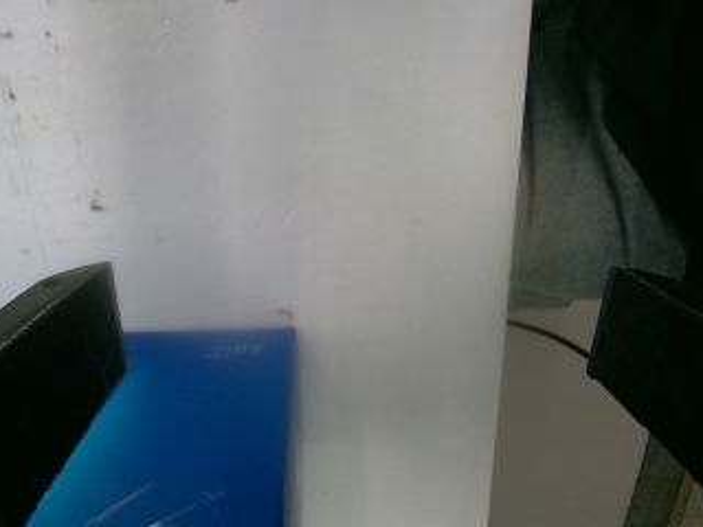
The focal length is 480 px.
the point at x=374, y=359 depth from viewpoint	326 mm.
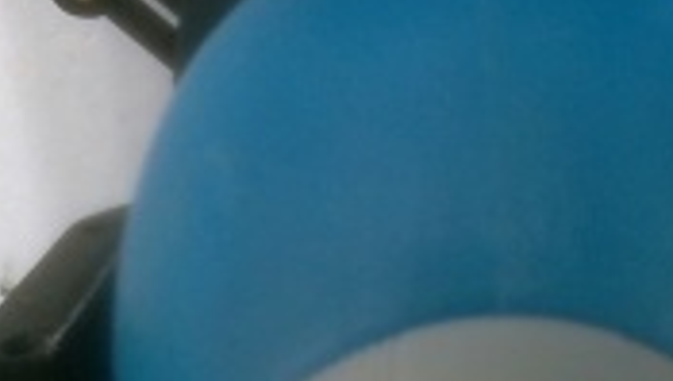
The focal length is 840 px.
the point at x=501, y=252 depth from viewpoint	72 mm.
